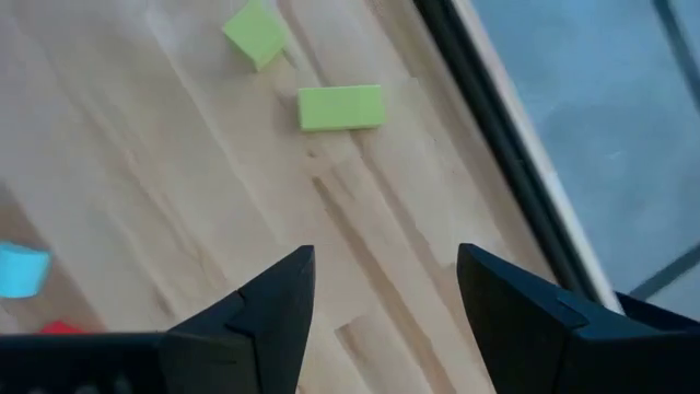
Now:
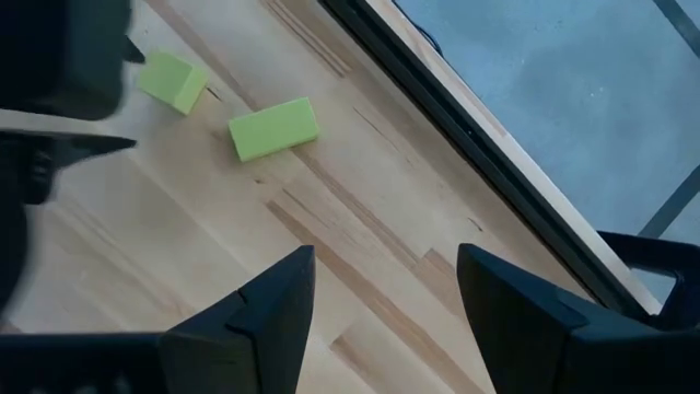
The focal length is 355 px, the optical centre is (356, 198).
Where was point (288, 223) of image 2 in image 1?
[327, 203]
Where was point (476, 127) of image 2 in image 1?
[527, 158]
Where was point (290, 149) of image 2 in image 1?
[349, 131]
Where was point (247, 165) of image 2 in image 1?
[303, 137]
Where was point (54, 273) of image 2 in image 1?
[90, 192]
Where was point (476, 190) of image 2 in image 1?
[508, 217]
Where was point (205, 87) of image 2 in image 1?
[282, 49]
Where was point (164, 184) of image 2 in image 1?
[219, 133]
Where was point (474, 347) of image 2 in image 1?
[468, 365]
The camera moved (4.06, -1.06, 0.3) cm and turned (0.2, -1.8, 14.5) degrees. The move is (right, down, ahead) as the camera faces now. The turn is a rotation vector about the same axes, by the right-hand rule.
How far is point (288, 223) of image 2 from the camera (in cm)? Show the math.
Same point in image 1: (327, 203)
Lens distortion: small
Corrected for the turn = (327, 203) rotated by (-0.2, 1.8, -14.5) degrees = (340, 210)
Shift in x = 340 - 288 = 52 px
Pixels from centre = 340 - 356 = -16 px
Depth = (focal length × move right - pixels from centre × move ahead) / shift = (355 × 4.06 - (-16) × 0.3) / 52 = (1441.3 - (-4.8)) / 52 = 1446.1 / 52 = 27.8 cm
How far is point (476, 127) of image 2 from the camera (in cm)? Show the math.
Same point in image 1: (527, 158)
Lens distortion: small
Corrected for the turn = (527, 158) rotated by (-0.2, 1.8, -14.5) degrees = (525, 115)
Shift in x = 525 - 476 = 49 px
Pixels from centre = 525 - 356 = 169 px
Depth = (focal length × move right - pixels from centre × move ahead) / shift = (355 × 4.06 - 169 × 0.3) / 49 = (1441.3 - 50.7) / 49 = 1390.6 / 49 = 28.4 cm
